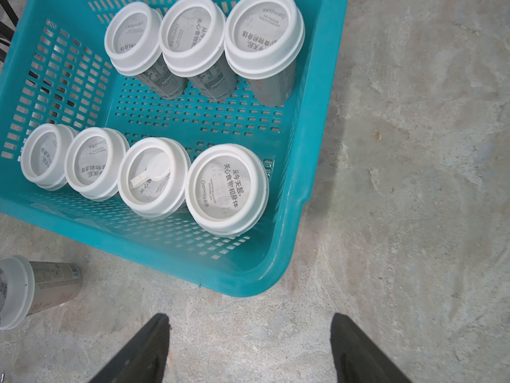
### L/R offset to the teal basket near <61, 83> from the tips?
25.3 cm to the left.

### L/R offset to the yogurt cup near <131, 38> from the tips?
13.4 cm to the left.

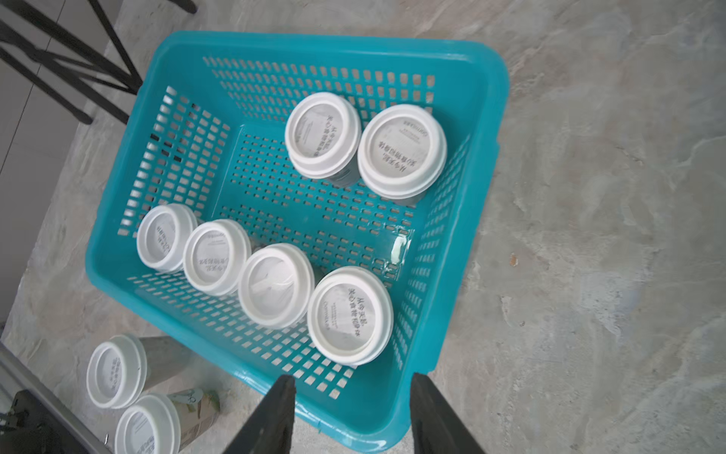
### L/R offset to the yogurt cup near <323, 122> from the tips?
3.0 cm to the left.

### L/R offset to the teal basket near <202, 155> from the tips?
20.2 cm to the left.

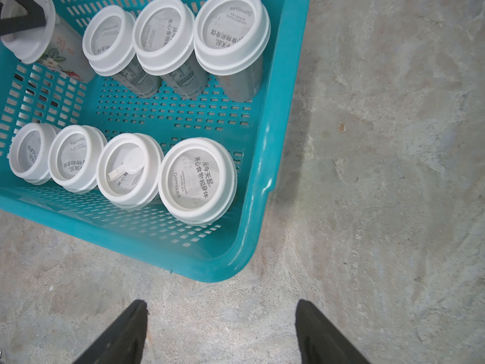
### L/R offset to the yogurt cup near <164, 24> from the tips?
6.3 cm to the left.

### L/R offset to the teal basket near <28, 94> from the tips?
26.8 cm to the left.

